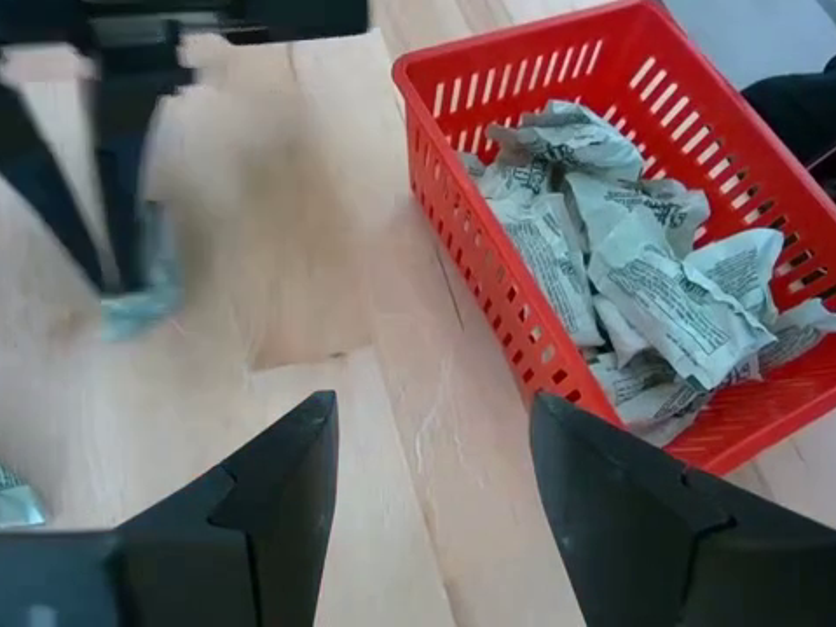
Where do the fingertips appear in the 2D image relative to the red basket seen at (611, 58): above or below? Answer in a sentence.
The fingertips appear below the red basket seen at (611, 58) in the 2D image.

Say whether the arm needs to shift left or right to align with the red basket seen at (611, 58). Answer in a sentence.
To reach the red basket seen at (611, 58), the hand has to go right.

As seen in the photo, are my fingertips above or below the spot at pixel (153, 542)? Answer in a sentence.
The fingertips appear above the spot at pixel (153, 542) in the photo.

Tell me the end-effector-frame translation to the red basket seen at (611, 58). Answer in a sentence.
In the gripper's own frame, the offset from the fingertips to the red basket seen at (611, 58) is 7.7 cm to the right, 7.5 cm up and 14.4 cm forward.

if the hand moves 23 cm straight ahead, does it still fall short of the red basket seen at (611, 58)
No

